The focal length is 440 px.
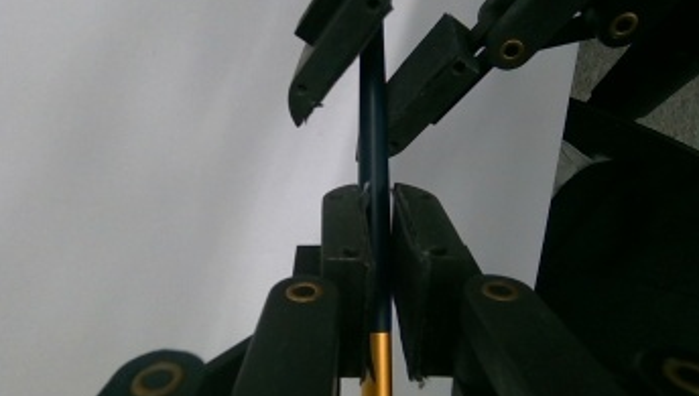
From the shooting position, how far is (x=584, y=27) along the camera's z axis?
0.10 m

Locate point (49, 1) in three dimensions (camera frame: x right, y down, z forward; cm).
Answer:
(-14.1, -9.3, 20.0)

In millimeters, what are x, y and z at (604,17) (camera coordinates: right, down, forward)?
(55, -39, 96)

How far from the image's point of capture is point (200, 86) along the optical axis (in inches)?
7.83

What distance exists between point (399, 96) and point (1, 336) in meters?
0.17

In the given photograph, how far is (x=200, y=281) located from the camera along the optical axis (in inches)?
7.04

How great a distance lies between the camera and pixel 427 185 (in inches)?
7.91

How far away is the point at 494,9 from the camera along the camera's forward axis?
109mm

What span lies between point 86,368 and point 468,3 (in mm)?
240

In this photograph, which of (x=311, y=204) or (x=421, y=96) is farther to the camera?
(x=311, y=204)

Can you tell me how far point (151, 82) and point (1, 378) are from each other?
0.438ft

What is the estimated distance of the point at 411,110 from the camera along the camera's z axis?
4.25 inches

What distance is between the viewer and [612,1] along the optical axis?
9.4 centimetres

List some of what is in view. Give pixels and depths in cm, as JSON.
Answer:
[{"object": "thin dark blue pen", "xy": [372, 106], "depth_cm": 10.6}]

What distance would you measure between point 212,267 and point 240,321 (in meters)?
0.03

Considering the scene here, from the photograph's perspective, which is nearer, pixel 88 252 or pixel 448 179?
pixel 88 252

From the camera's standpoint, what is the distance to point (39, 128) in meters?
0.18

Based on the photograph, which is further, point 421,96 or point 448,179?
point 448,179
